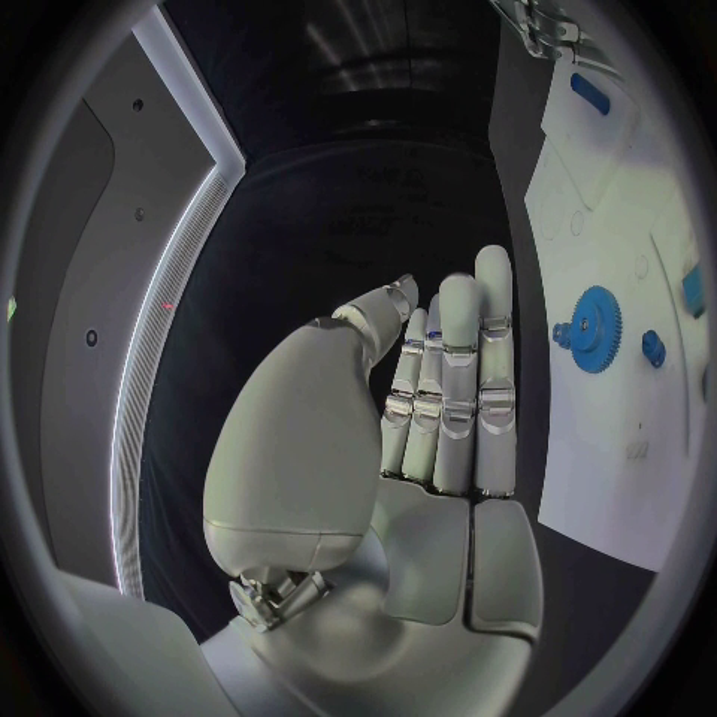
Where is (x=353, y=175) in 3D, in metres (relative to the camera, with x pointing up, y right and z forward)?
(0.676, -0.037, 0.785)

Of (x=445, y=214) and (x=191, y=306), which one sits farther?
(x=191, y=306)

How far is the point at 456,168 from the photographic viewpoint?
669mm

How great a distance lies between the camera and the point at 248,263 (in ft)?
2.755

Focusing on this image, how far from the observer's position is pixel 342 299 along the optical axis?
2.218 ft

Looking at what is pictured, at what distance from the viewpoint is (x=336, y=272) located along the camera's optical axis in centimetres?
70.3

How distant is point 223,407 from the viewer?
0.729m

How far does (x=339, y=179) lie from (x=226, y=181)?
949mm

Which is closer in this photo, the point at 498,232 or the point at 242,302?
the point at 498,232

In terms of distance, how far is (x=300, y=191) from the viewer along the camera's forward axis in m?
0.848

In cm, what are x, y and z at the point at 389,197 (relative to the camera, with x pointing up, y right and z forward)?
(52.1, 11.0, 71.3)

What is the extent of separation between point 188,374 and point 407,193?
1.218 m

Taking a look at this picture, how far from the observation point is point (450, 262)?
1.994ft

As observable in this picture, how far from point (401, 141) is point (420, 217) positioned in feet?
1.472

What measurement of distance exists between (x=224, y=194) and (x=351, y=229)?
1.087m

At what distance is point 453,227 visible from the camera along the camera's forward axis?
2.054 ft
